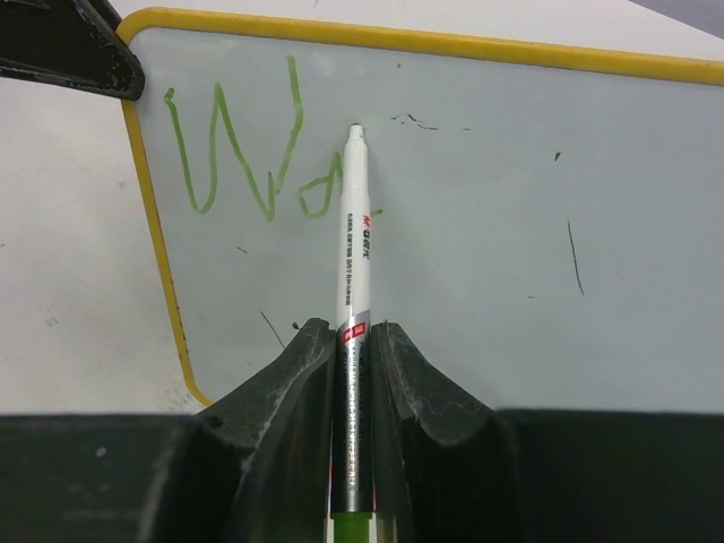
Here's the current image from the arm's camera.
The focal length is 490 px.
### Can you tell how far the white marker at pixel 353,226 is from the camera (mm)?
Approximately 149 millimetres.

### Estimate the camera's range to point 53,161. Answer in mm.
Approximately 411 millimetres.

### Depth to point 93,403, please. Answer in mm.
Approximately 313 millimetres.

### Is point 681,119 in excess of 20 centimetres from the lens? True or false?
False.

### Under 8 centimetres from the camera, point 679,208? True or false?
False.

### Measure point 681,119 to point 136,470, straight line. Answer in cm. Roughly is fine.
Approximately 17 centimetres.

